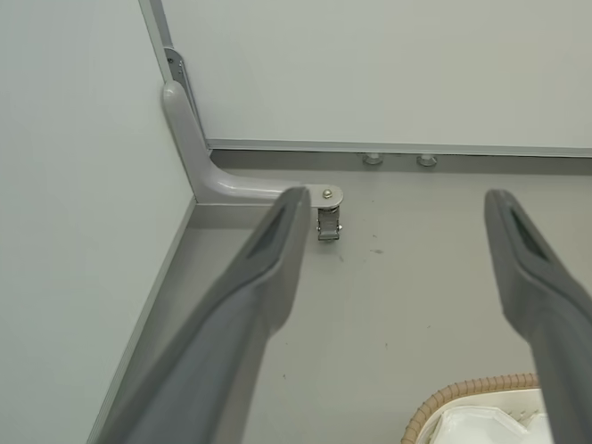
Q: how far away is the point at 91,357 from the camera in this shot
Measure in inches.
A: 17.1 in
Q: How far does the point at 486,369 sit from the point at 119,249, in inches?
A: 17.0 in
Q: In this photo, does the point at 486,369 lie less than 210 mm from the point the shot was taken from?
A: No
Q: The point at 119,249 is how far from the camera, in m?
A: 0.469 m
